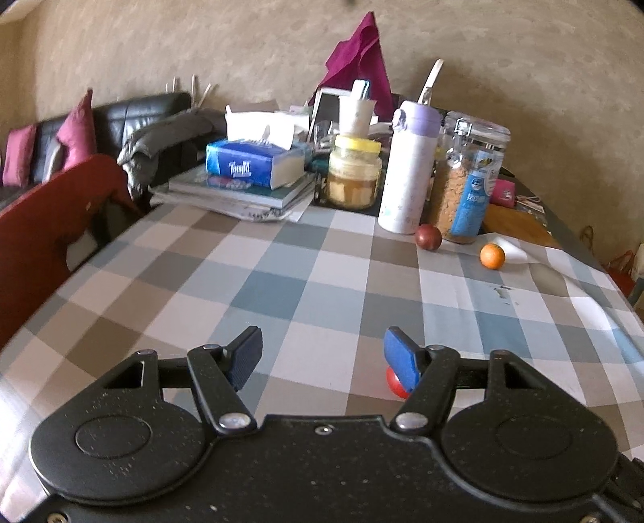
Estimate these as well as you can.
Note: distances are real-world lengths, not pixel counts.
### Between the spot at pixel (402, 159) and the spot at pixel (370, 192), what's the distance? Use a full sentence.
The distance from the spot at pixel (402, 159) to the spot at pixel (370, 192) is 100 millimeters.

### Estimate how far from the lens the spot at pixel (458, 250) is. Use a full sentence.
The estimated depth of the spot at pixel (458, 250) from the camera is 415 millimeters.

### Estimate the distance between the camera and the spot at pixel (314, 188). Use a full sentence.
Along the camera's viewing axis, the spot at pixel (314, 188) is 557 millimeters out.

